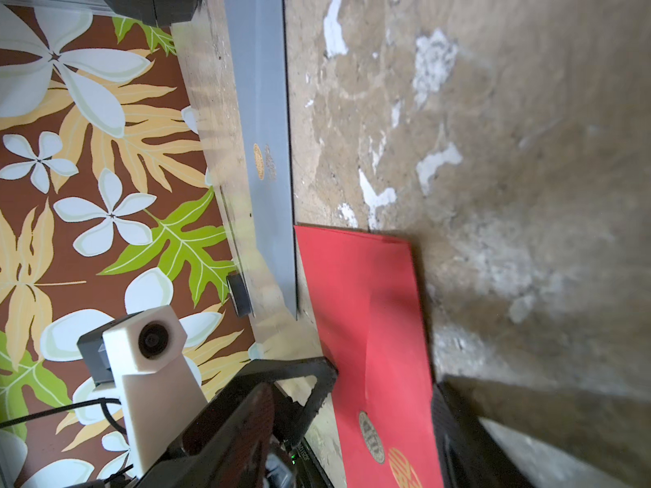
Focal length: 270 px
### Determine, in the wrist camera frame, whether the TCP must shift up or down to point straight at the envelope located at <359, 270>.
up

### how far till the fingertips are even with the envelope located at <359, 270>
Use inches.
1.5

